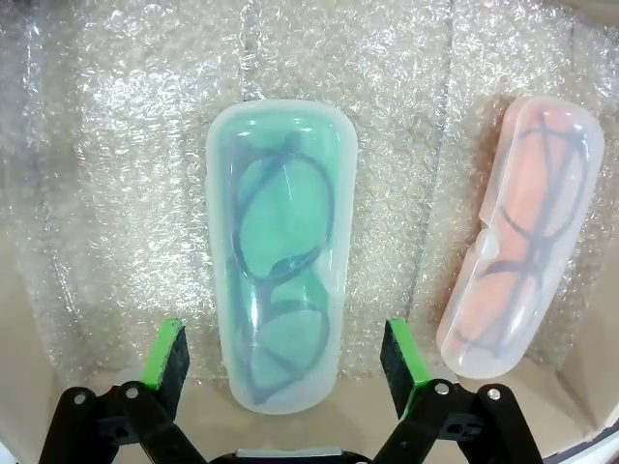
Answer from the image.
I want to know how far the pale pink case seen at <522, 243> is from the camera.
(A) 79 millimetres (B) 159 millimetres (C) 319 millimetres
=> (B)
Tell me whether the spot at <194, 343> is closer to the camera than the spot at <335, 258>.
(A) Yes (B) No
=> (B)
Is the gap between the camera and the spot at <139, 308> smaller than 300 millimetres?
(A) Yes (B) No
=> (A)
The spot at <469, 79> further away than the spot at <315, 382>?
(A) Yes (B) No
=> (B)
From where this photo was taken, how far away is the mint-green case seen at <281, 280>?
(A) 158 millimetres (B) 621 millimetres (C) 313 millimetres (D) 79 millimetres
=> (A)
